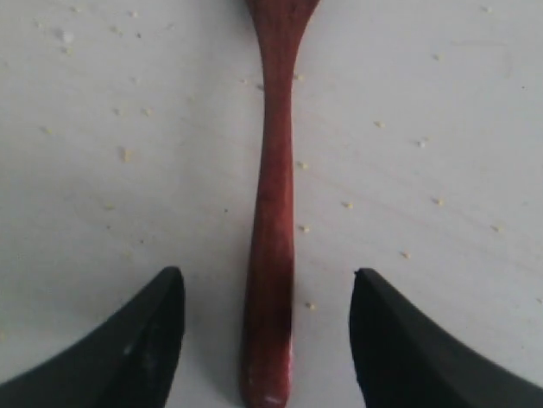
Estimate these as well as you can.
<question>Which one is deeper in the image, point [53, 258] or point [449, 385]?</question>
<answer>Point [53, 258], it's more distant.</answer>
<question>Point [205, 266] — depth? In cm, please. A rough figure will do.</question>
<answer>14 cm, roughly.</answer>
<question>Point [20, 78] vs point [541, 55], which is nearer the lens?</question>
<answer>Going with point [20, 78].</answer>
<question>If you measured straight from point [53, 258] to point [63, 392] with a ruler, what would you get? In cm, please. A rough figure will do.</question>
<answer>7 cm</answer>
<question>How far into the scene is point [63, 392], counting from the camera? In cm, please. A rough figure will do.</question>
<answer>Roughly 6 cm from the viewpoint.</answer>
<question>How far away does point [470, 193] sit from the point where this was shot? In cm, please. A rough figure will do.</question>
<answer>Somewhere near 15 cm.</answer>
